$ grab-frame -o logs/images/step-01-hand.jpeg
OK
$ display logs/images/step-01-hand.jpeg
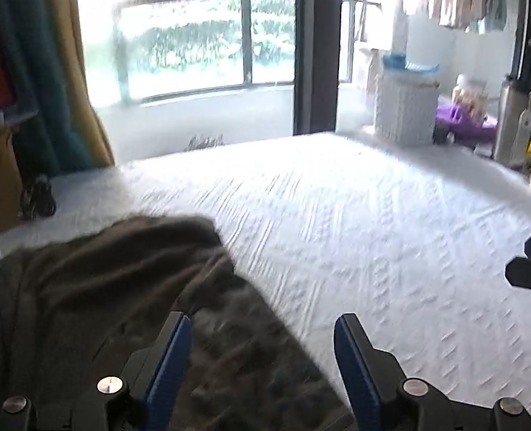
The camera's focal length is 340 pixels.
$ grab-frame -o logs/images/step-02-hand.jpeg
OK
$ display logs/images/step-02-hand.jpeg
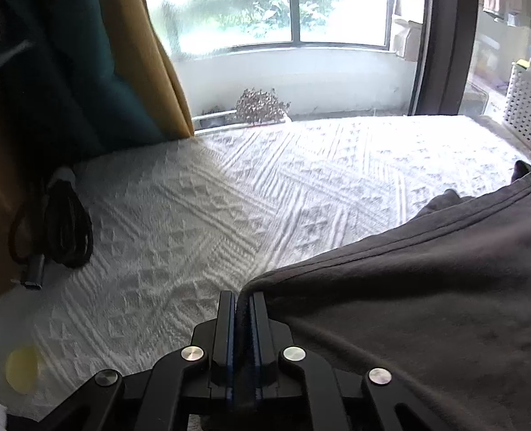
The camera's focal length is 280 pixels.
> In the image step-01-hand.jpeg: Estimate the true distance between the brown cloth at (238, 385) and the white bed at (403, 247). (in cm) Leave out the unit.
22.9
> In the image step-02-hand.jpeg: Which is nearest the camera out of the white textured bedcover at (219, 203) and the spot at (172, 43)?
white textured bedcover at (219, 203)
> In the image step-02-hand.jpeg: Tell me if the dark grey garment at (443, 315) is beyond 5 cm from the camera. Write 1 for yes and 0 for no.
1
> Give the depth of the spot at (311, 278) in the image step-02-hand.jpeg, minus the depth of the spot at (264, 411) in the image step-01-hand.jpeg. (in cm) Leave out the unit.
-4.4
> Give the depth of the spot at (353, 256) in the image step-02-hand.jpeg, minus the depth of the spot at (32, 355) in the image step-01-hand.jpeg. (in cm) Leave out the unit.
-3.5
